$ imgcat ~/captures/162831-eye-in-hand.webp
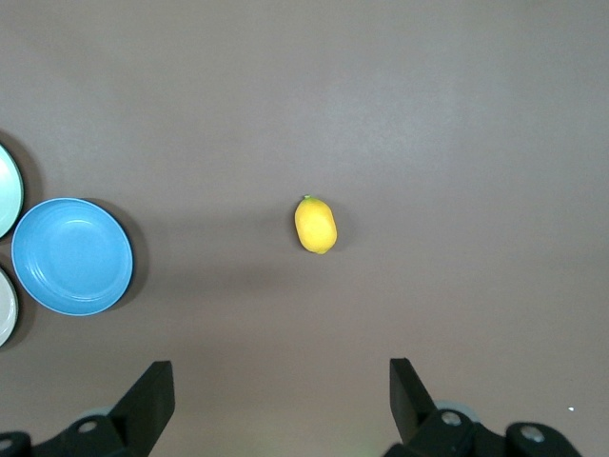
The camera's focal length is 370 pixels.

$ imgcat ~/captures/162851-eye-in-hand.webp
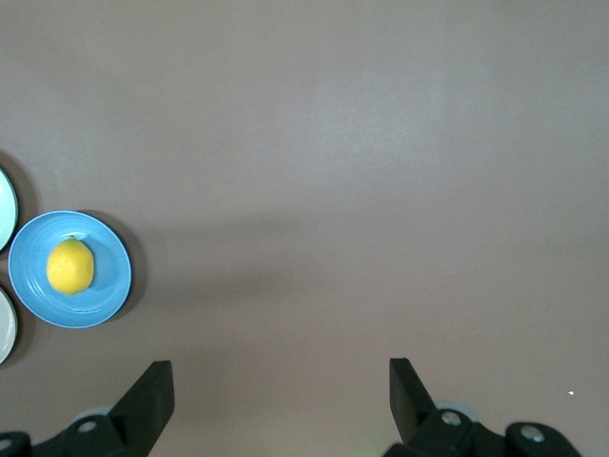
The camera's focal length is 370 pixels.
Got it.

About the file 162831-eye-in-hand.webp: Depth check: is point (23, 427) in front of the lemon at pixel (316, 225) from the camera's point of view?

No

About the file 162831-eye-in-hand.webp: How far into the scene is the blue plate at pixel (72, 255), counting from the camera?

Looks like 61.7 cm.

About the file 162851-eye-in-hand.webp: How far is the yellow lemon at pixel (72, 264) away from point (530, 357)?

Looks like 78.9 cm.

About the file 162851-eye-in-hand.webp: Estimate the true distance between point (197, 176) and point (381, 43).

35.6 cm or so.

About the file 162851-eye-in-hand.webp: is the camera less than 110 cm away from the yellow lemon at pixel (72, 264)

Yes

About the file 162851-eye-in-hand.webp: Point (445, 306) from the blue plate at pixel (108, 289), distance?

Around 57.9 cm, point to point.

